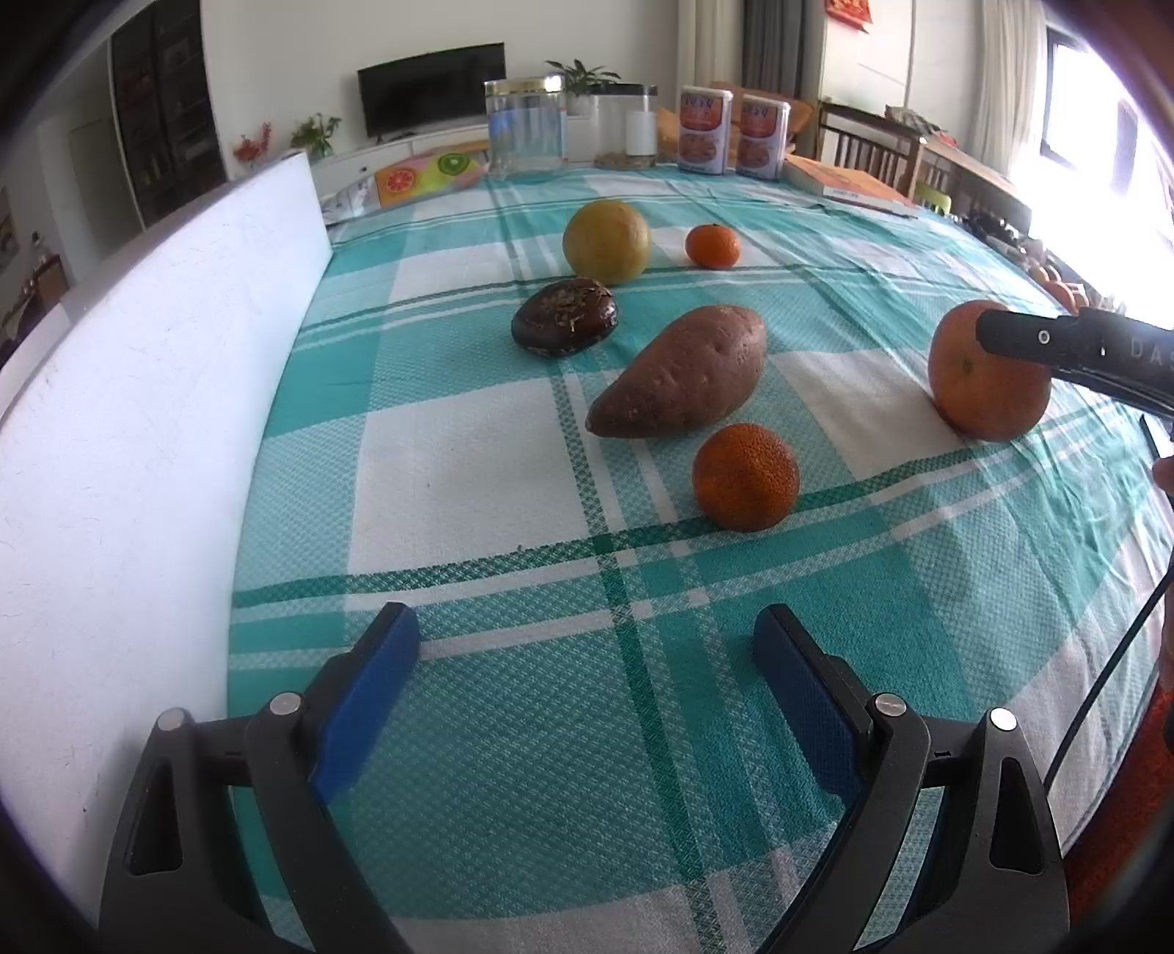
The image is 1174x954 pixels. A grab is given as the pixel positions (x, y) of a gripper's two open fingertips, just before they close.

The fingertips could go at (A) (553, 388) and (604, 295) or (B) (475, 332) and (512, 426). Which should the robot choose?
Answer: A

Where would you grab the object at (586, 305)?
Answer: [[498, 324], [641, 343]]

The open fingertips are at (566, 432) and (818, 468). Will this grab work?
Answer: No

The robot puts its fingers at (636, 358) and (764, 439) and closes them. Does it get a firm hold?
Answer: Yes

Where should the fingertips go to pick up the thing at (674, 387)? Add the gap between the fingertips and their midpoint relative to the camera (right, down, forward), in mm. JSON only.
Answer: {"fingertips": [[576, 388], [803, 412]], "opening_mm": 86, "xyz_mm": [41, -31, 158]}

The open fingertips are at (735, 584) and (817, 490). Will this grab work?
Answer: No

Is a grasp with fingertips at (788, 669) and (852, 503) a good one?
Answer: No

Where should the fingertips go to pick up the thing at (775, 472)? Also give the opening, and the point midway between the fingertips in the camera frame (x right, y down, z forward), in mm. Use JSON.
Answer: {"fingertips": [[650, 479], [821, 520]], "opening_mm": 56, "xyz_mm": [48, 4, 133]}

